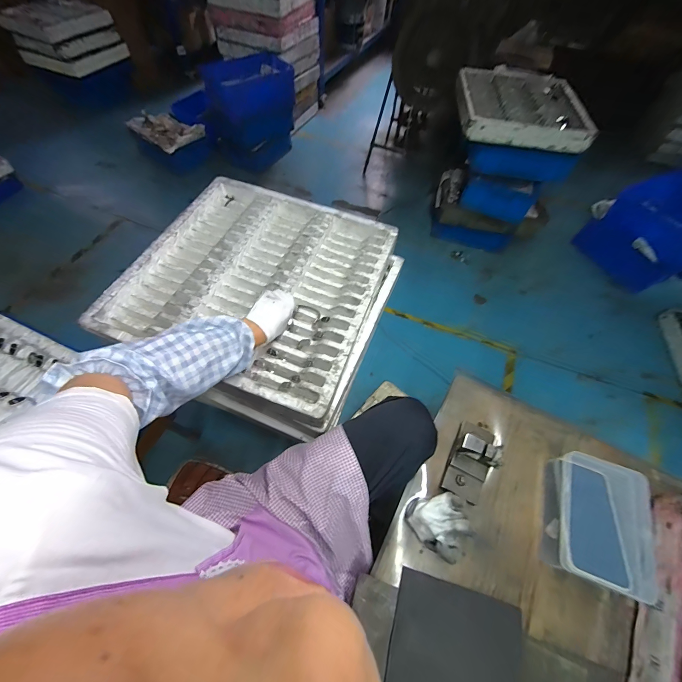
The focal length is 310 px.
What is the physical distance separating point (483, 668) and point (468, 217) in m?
2.01

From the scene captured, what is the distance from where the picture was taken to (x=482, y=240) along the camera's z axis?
191.2cm

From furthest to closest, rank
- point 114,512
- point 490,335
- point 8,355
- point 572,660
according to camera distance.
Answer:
point 490,335
point 8,355
point 572,660
point 114,512

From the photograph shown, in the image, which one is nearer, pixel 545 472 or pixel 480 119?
pixel 545 472

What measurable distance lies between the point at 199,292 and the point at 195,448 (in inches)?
34.65

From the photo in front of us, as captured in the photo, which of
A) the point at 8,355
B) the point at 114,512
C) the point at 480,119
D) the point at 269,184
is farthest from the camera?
the point at 269,184

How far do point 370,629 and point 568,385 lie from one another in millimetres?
1651

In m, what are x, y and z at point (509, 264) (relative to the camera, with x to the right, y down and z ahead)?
(1.061, -0.482, 1.924)

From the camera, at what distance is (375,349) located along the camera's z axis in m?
1.61

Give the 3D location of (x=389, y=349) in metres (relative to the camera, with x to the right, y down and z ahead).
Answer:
(0.258, 0.043, 1.634)

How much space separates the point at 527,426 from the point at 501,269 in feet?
5.31

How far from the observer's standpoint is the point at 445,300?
1.78 m

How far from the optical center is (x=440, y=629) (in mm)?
450

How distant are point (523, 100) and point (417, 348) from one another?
4.455ft

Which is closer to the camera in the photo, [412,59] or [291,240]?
[291,240]

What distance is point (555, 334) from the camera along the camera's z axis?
5.534ft

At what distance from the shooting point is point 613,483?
50.9cm

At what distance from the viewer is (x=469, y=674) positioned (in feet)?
1.40

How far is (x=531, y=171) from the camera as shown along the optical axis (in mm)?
1620

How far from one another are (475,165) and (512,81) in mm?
415

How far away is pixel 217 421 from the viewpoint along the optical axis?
1.30 meters

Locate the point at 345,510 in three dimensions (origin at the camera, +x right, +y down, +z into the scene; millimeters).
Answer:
(7, 276, 497)

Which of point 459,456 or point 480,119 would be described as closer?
point 459,456
